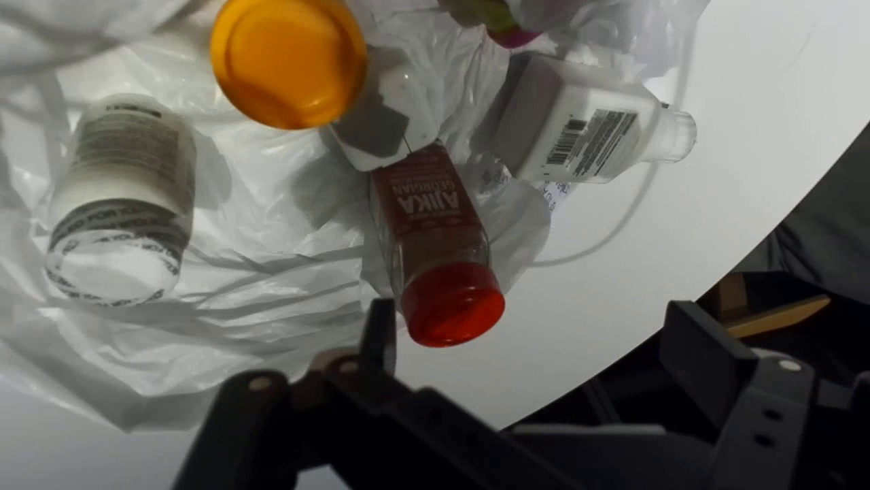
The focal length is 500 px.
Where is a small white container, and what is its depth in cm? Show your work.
Position in the image: (587, 124)
Edges: (586, 182), (608, 71)
Size in the image = √((608 - 586)² + (182 - 71)²) = 113 px
Physical size ≈ 6.0 cm
Distance from the camera = focal length · physical size / size in the image = 500 · 6.0 / 113 = 26.5 cm
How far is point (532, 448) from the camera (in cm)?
8.7
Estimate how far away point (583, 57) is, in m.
0.245
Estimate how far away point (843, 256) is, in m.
0.952
